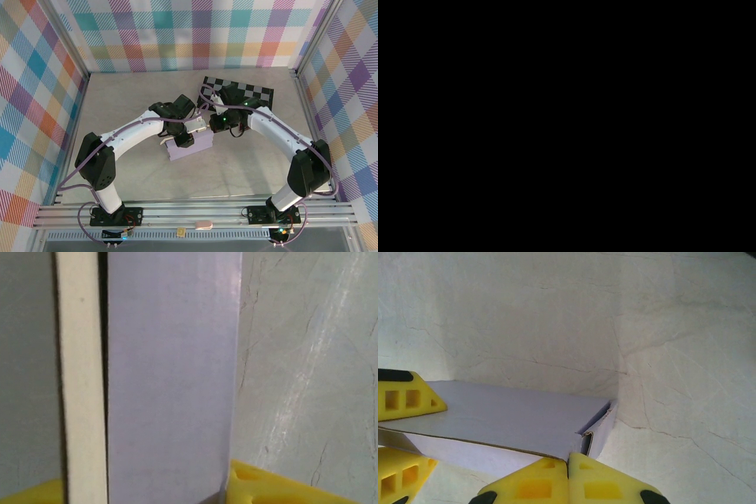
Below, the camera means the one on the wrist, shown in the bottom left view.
The distance from the fingertips to the paper box at pixel (x=176, y=313) is fifty-two millimetres.
